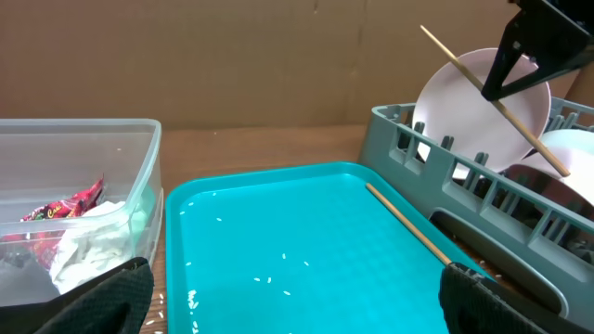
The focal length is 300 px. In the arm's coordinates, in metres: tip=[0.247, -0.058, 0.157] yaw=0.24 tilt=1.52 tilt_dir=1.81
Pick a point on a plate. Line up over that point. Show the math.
Plate: at (469, 115)
Spot straight below the gripper: below the image
Error right in the image ~ 0.257 m
Error up in the image ~ 0.358 m
Image right, in the arm's axes = (cos(yaw), sin(yaw)) = (cos(0.24), sin(0.24)) = (0.971, 0.238)
Image up, in the arm's axes = (-sin(yaw), cos(yaw)) = (-0.238, 0.971)
Move = error right * image right + error up * image up = 0.257 * (0.971, 0.238) + 0.358 * (-0.238, 0.971) = (0.164, 0.409) m
New position = tip + move = (0.247, -0.058) + (0.164, 0.409) = (0.411, 0.351) m
Distance to move = sqrt(0.164**2 + 0.409**2) = 0.441 m
Lined up before moving (within 0.02 m)? 0.441 >= 0.02, so no
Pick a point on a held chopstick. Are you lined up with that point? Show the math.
Held chopstick: at (508, 115)
Spot straight below the gripper: below the image
Error right in the image ~ 0.236 m
Error up in the image ~ 0.253 m
Image right, in the arm's axes = (cos(yaw), sin(yaw)) = (cos(0.24), sin(0.24)) = (0.971, 0.238)
Image up, in the arm's axes = (-sin(yaw), cos(yaw)) = (-0.238, 0.971)
Move = error right * image right + error up * image up = 0.236 * (0.971, 0.238) + 0.253 * (-0.238, 0.971) = (0.169, 0.302) m
New position = tip + move = (0.247, -0.058) + (0.169, 0.302) = (0.416, 0.244) m
Distance to move = sqrt(0.169**2 + 0.302**2) = 0.346 m
Lined up (within 0.02 m)? 0.346 >= 0.02, so no
